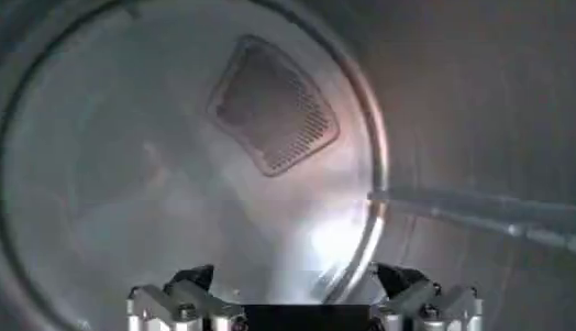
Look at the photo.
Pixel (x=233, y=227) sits 0.652 metres from the camera.
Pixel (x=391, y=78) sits 0.562 metres from the camera.
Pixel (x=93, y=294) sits 0.539 metres from the camera.
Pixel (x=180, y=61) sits 0.564 metres from the camera.
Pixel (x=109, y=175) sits 0.557 metres from the camera.
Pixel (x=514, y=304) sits 0.390 metres from the camera.
